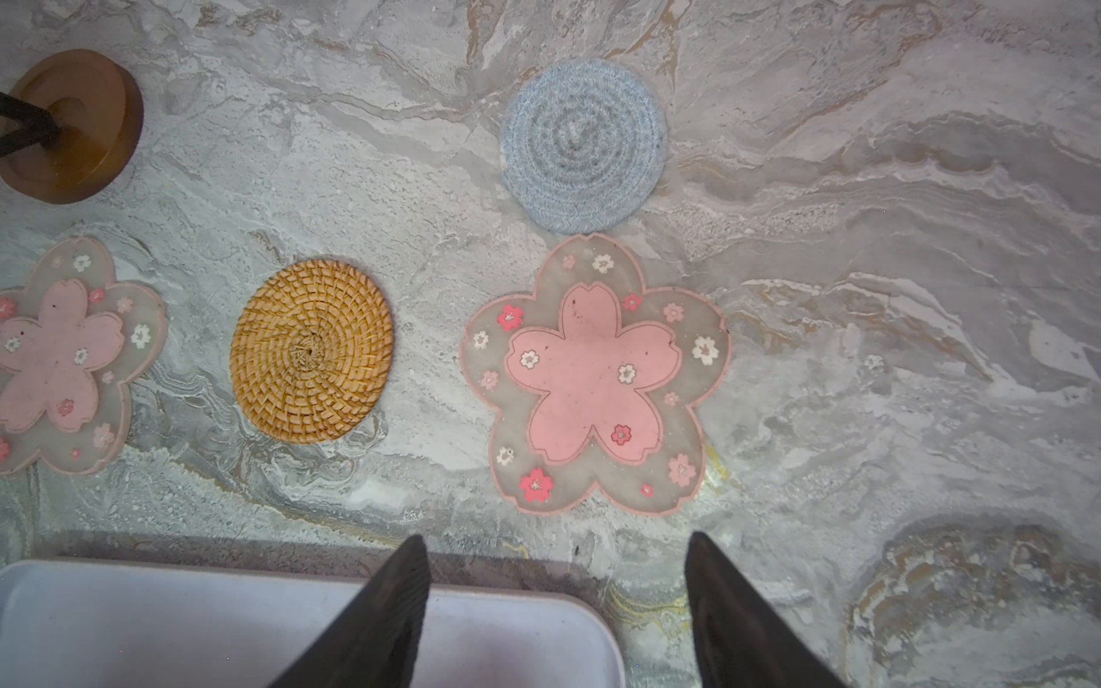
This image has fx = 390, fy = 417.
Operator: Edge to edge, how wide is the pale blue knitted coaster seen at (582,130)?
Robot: approximately 4.1 inches
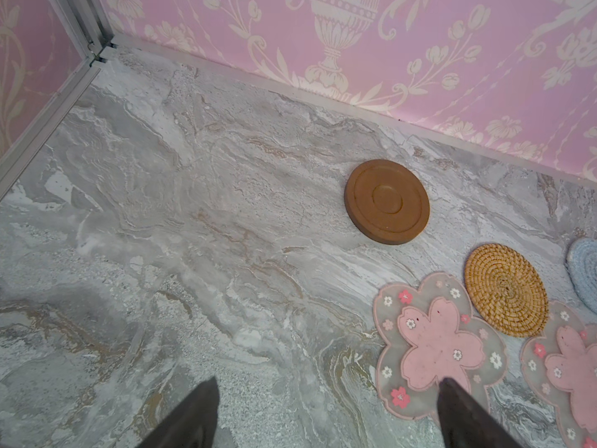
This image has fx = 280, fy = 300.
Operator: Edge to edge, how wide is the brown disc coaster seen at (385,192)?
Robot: approximately 4.2 inches
